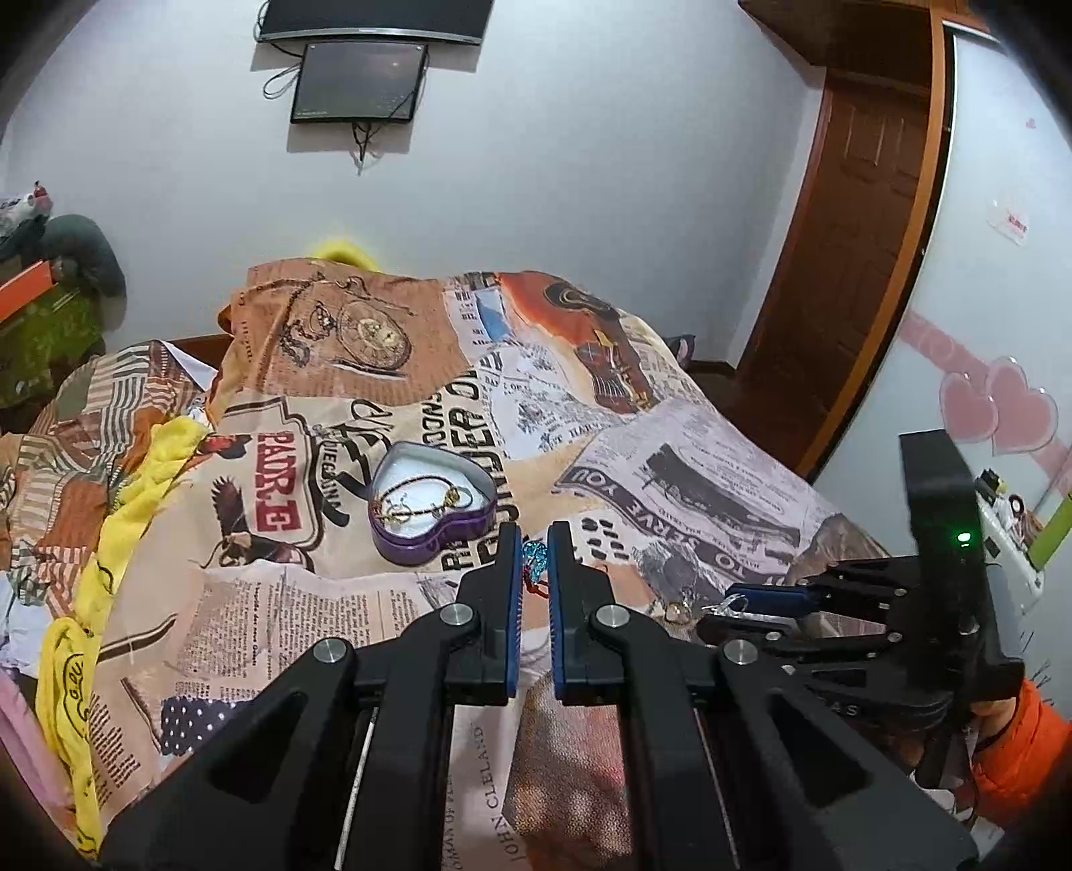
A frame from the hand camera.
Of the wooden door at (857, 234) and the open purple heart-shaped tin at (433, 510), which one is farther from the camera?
The wooden door

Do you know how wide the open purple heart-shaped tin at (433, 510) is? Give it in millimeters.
Roughly 99 mm

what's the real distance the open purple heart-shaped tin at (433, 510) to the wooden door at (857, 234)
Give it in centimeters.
Roughly 209.1 cm

